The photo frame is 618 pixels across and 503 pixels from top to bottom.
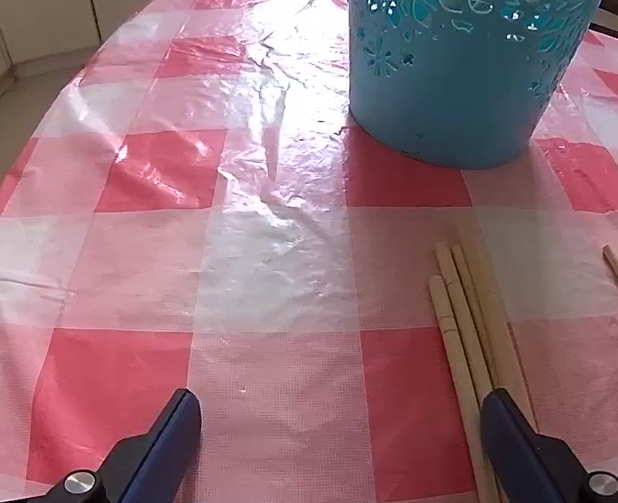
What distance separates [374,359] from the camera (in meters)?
0.13

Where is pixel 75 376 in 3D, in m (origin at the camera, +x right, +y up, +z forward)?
(-0.080, -0.040, 0.126)

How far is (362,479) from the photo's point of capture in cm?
10.9

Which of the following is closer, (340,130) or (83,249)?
(83,249)

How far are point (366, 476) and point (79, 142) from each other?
0.21 m

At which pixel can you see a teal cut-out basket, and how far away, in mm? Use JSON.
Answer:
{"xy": [481, 8], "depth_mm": 126}

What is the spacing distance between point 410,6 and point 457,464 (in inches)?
6.20

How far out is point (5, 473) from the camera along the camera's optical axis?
102 mm

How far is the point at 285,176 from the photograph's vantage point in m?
0.19

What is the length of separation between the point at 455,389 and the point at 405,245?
0.197 feet

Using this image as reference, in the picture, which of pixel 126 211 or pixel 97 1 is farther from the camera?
pixel 97 1

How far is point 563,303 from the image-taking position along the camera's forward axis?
0.477 feet

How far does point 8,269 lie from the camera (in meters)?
0.15

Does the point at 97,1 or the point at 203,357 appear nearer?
the point at 203,357

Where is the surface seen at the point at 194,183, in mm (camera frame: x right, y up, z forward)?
(-50, 30, 184)

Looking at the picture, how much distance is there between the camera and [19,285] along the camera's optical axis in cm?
14.8

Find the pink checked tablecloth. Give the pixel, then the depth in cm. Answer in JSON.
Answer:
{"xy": [270, 260], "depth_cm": 15.8}

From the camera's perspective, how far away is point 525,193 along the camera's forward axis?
0.602 ft

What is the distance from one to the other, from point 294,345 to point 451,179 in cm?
10.7
